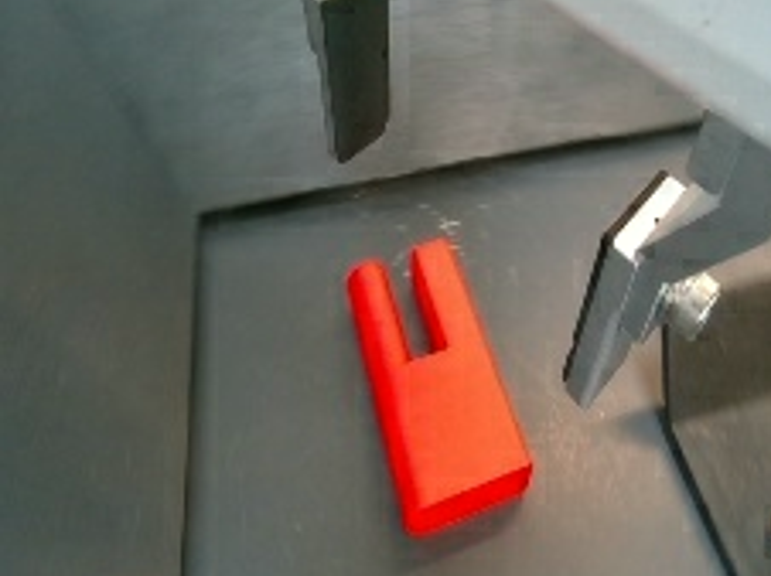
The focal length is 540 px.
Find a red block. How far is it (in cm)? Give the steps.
Pixel: (455, 448)
Edges: (377, 405), (497, 366)
Span in pixels = sqrt((497 - 377)^2 + (405 - 366)^2) = 126 px
True span: about 5.2 cm
Distance from the camera = focal length * true span / span in pixels = 540 * 5.2 / 126 = 22.3 cm
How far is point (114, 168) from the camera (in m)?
0.252
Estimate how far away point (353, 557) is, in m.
0.210
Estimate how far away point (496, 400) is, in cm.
22.1
